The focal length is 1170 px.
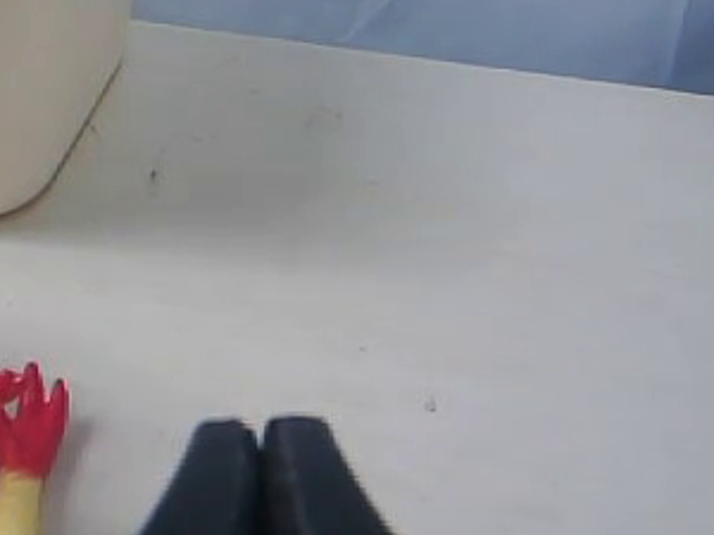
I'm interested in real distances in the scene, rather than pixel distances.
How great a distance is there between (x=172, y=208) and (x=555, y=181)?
0.644 feet

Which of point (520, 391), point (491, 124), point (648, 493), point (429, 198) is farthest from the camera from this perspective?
point (491, 124)

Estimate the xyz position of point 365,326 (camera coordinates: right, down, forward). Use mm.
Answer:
(3, 23, 469)

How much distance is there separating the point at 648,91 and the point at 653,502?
13.78 inches

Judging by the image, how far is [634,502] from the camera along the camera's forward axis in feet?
1.347

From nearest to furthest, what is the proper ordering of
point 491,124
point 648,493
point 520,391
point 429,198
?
point 648,493 < point 520,391 < point 429,198 < point 491,124

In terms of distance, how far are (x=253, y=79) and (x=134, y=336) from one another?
0.240 meters

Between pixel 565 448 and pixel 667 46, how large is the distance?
46.7cm

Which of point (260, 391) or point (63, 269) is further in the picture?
point (63, 269)

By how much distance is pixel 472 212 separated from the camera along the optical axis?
0.555 m

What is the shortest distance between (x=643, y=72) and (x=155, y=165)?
0.417 metres

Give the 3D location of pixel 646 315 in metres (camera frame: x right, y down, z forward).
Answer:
(0.120, 0.019, 0.507)

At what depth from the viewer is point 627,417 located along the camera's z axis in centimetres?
44.8

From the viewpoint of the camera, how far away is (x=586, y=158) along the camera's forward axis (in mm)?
621

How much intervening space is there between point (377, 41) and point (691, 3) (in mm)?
210

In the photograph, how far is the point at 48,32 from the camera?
0.454 m

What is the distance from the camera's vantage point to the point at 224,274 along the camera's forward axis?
0.483 m

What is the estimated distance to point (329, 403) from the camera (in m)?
0.428

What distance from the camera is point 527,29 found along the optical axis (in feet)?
2.669

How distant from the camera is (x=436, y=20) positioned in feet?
2.662

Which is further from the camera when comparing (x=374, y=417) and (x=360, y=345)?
(x=360, y=345)

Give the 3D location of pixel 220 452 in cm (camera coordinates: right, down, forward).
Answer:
(-1.2, 1.7, 10.7)
